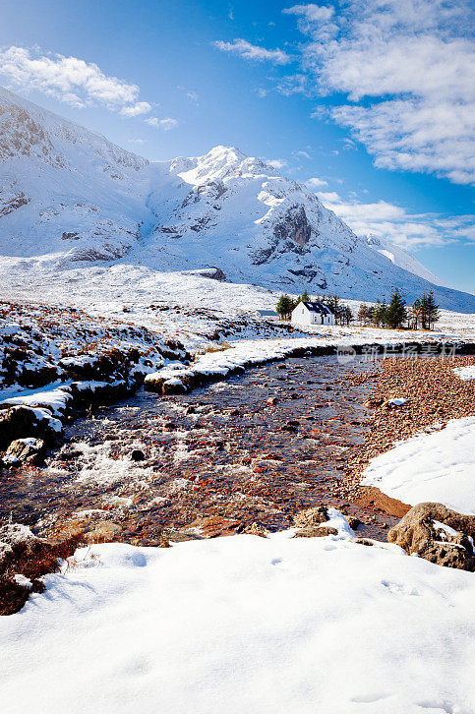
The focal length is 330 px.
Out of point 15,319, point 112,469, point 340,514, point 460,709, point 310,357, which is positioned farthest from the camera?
point 310,357

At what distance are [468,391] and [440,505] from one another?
55.6 ft

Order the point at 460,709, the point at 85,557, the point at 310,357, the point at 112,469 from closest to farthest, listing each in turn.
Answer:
the point at 460,709, the point at 85,557, the point at 112,469, the point at 310,357

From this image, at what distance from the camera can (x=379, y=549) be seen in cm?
593

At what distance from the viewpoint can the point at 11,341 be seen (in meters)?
19.0

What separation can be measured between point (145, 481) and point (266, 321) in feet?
186

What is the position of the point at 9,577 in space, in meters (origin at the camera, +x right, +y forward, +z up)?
(-3.48, 5.07, -3.37)

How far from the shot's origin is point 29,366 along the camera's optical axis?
677 inches

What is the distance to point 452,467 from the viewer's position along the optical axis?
8987 millimetres

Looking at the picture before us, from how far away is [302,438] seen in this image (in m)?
13.3

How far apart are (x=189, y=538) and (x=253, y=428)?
7310mm

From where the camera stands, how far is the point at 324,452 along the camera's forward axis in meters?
12.0

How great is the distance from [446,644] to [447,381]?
24017mm

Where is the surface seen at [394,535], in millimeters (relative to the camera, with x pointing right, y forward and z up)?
(3112, 6752, -3533)

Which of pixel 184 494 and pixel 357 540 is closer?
pixel 357 540

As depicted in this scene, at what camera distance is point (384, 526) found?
301 inches

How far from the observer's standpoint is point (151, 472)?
10.3 metres

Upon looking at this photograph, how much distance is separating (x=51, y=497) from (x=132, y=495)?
2.09m

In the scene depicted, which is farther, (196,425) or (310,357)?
(310,357)

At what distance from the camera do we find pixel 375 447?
477 inches

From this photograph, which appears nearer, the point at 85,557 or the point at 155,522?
the point at 85,557

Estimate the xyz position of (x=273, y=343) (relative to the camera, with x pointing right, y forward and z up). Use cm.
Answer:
(457, 4242, 169)

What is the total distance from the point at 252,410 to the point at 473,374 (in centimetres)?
2100
